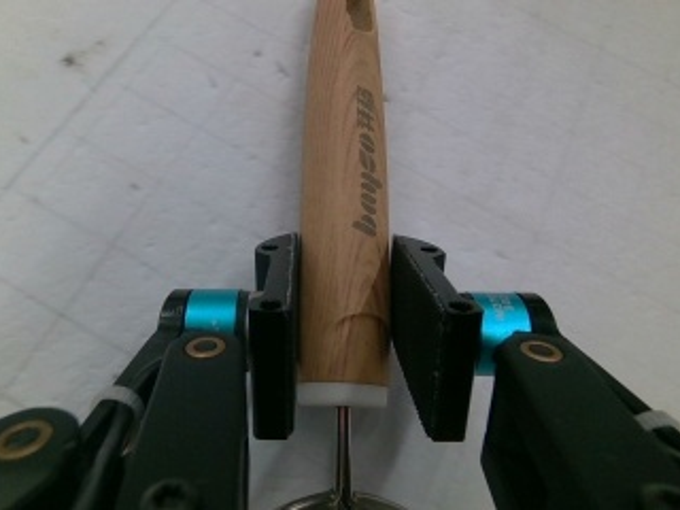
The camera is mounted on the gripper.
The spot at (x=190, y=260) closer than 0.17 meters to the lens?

Yes.

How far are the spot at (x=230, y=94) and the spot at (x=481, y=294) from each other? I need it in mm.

90

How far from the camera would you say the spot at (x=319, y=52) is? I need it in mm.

107

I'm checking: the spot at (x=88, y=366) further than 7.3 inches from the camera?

No.

